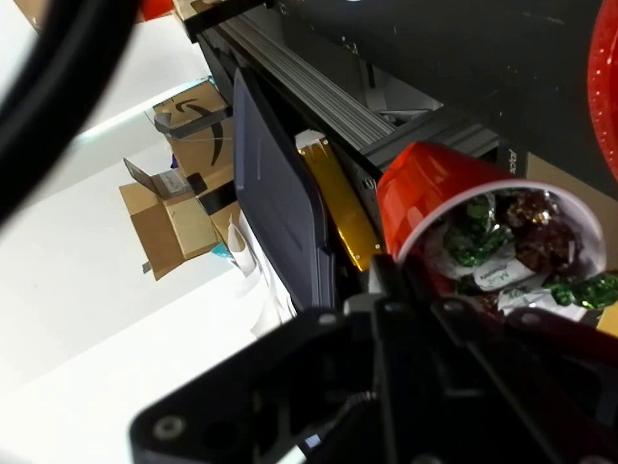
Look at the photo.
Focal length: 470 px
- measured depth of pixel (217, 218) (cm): 107.1
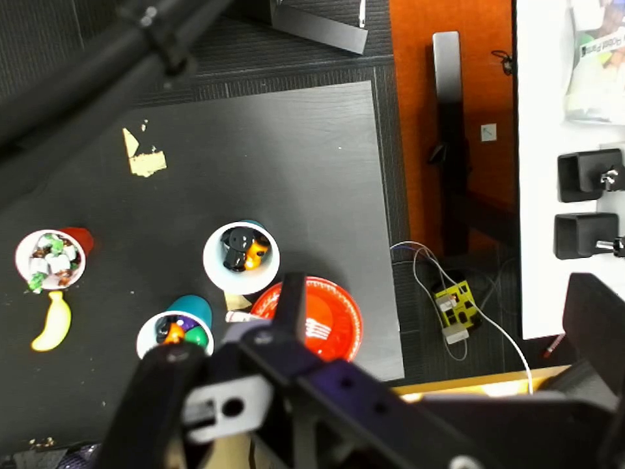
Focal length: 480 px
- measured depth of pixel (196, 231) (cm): 74.9
